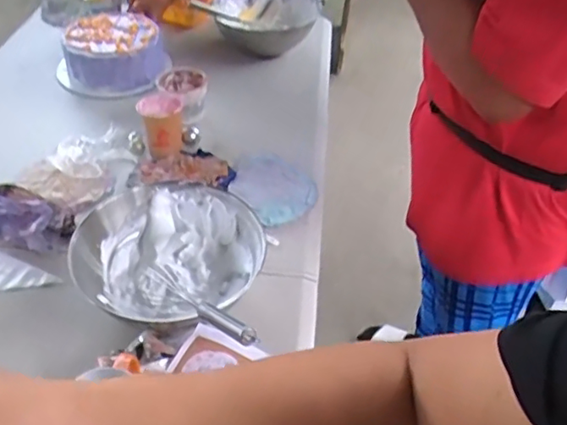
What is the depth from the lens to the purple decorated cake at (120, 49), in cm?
124.7
